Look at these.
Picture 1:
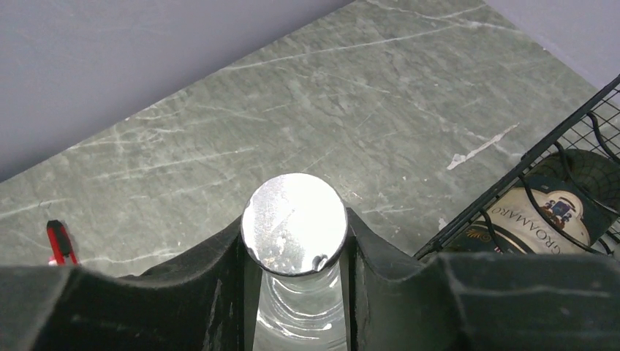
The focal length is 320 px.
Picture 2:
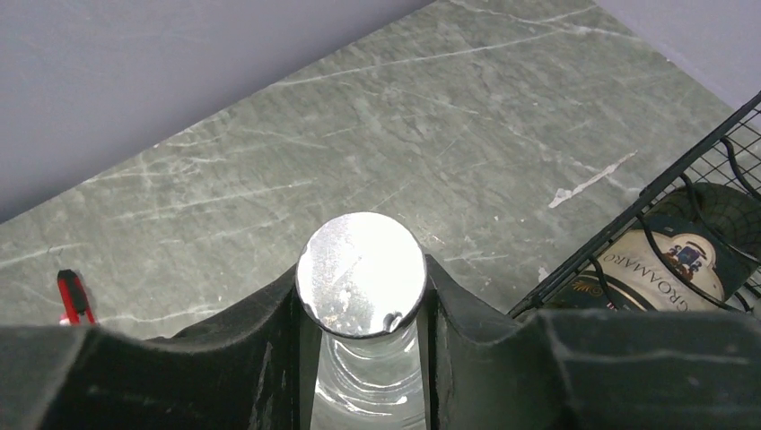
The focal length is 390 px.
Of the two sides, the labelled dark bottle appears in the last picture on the right.
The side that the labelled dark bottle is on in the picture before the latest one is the right.
